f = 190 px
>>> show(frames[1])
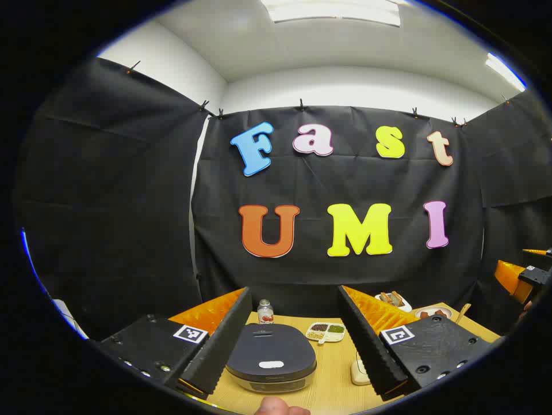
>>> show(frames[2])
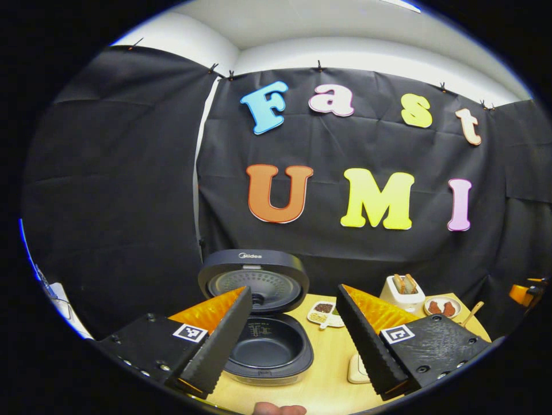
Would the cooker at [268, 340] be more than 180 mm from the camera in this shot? yes
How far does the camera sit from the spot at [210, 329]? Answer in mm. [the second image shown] It's 75 mm away.
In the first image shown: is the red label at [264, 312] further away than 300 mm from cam yes
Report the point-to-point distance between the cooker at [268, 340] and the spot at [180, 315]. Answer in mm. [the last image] I get 458 mm.
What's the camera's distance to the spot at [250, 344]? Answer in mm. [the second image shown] Roughly 368 mm from the viewpoint.
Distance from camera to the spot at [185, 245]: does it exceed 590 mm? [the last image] yes
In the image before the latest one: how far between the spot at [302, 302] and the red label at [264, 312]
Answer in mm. That's roughly 298 mm.
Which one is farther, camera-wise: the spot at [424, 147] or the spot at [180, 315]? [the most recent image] Farther: the spot at [424, 147]
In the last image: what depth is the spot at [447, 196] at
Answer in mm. The spot at [447, 196] sits about 571 mm away.
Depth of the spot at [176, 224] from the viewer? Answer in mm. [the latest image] Roughly 846 mm.
